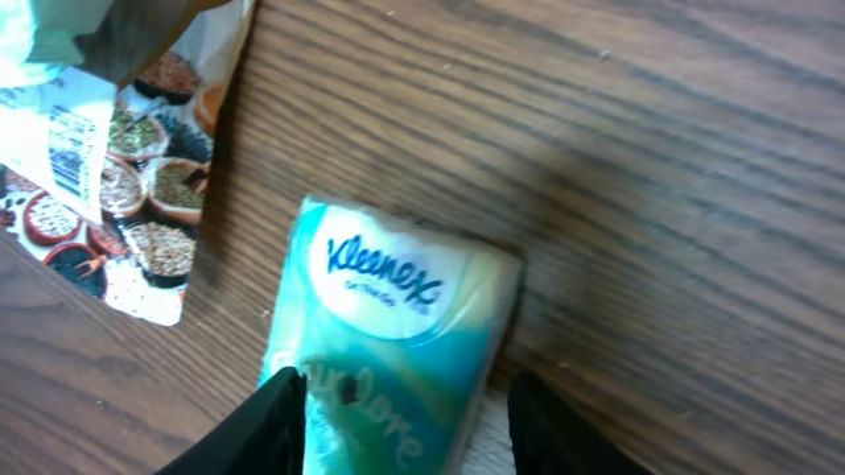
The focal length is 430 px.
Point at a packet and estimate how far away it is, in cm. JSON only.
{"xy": [398, 290], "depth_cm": 9.6}
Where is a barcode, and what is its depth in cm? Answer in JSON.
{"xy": [71, 127], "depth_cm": 11.2}
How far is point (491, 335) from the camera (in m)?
0.098
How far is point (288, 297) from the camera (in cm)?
10.4
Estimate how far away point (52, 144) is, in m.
0.115
